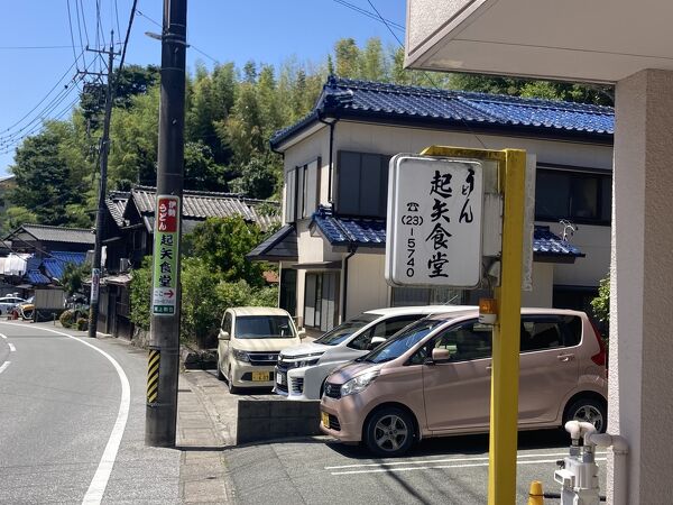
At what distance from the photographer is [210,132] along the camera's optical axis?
2104 inches

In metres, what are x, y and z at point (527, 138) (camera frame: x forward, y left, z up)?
(18.58, -4.60, 2.74)

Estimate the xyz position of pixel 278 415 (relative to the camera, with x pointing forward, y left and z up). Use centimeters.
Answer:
(1080, 81, -229)

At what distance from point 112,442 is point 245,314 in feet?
23.0

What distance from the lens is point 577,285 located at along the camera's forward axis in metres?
18.9

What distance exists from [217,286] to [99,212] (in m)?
15.2

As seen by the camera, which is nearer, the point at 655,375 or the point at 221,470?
the point at 655,375

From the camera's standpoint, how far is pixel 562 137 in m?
18.6

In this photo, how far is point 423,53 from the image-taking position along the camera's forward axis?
4752 mm

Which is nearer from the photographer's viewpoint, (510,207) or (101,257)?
(510,207)

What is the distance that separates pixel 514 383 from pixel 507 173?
1113mm

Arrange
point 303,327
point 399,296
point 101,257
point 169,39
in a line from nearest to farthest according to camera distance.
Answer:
point 169,39 < point 399,296 < point 303,327 < point 101,257

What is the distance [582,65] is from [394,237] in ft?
5.46

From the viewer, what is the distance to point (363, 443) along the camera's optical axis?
32.5ft

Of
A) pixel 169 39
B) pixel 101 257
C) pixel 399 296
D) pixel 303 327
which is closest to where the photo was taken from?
pixel 169 39

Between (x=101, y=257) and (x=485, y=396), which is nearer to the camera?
(x=485, y=396)

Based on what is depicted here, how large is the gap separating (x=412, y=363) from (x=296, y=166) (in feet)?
38.6

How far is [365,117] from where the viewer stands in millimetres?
17461

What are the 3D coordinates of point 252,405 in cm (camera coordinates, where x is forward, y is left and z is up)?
(1075, 117, -214)

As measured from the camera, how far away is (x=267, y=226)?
36.3 metres

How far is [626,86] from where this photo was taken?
470 cm

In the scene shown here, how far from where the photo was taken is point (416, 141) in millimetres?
18083

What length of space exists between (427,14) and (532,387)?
254 inches
